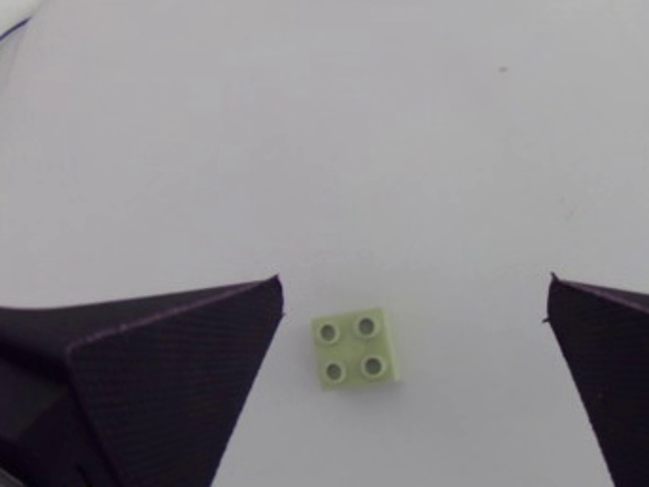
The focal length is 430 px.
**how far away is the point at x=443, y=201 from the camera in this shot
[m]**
0.194

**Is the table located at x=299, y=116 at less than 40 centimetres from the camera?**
Yep

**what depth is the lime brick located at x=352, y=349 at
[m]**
0.168

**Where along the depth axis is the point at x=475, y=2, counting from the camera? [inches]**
8.6

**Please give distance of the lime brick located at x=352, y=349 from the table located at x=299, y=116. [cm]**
13.1

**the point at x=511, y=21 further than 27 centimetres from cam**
Nope

